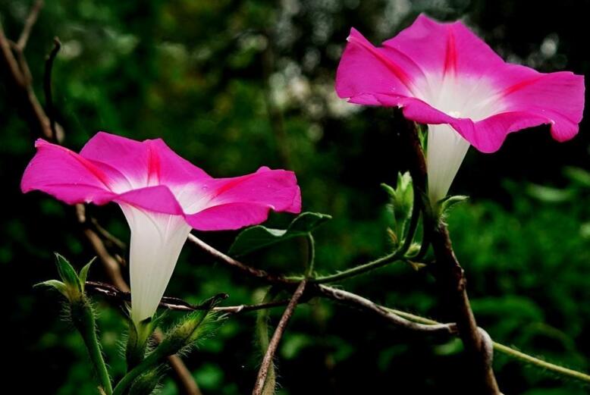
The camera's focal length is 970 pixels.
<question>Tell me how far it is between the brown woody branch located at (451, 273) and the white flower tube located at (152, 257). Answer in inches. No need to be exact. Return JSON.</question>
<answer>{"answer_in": 3}</answer>
